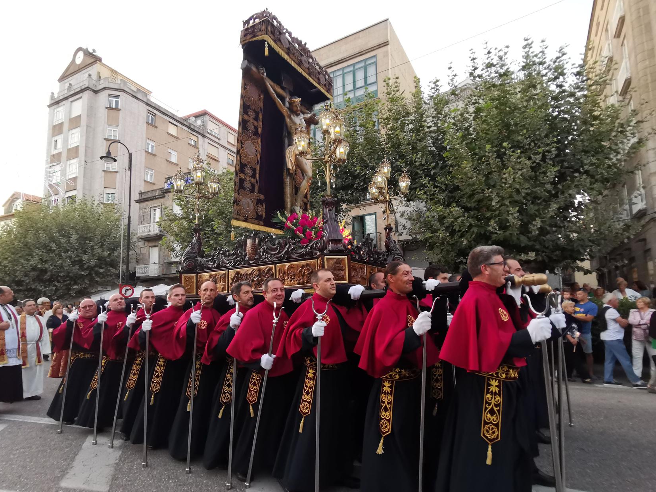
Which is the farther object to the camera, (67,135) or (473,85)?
(67,135)

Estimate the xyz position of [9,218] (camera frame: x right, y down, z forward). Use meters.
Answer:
(-30.51, -2.60, 39.53)

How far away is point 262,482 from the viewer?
4098 millimetres

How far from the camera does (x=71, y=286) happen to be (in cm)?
2415

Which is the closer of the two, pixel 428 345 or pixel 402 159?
pixel 428 345

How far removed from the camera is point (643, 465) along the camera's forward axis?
4.22 metres

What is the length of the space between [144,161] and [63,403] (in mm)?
32098

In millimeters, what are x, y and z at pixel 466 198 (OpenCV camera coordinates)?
(4182, -1418, 12634)

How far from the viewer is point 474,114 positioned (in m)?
13.9

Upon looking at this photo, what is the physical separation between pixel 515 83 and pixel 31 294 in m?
26.7

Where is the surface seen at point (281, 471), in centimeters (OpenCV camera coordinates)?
(-45, 220, 397)

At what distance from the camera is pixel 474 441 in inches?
112

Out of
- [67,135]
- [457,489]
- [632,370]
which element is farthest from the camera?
[67,135]

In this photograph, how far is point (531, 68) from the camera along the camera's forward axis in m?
13.4

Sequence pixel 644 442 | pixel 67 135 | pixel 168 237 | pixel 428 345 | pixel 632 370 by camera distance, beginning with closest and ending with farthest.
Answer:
1. pixel 428 345
2. pixel 644 442
3. pixel 632 370
4. pixel 168 237
5. pixel 67 135

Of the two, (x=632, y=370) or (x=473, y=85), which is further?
(x=473, y=85)

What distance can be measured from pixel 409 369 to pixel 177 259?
894 inches

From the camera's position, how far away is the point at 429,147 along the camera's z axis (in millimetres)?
15093

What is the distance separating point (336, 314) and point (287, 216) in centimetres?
546

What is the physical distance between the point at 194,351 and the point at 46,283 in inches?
963

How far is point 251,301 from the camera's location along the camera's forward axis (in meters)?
4.84

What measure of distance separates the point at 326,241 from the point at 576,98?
10442 mm

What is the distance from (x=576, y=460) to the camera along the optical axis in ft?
14.5
